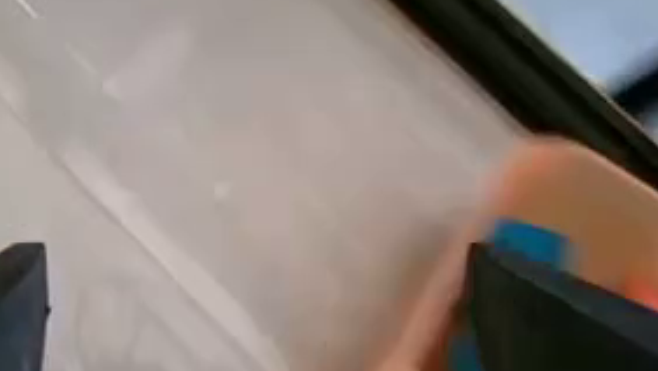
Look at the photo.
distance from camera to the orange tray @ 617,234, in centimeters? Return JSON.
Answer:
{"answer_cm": 27.1}
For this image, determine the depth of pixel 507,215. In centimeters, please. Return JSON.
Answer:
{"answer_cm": 25.7}
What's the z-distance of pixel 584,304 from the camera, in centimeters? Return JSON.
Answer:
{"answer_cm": 9.2}
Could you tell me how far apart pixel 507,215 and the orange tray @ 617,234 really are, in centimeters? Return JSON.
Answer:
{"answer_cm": 4.0}
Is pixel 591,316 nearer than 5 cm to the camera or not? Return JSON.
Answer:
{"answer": false}
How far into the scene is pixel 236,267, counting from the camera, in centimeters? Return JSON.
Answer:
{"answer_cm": 28.4}
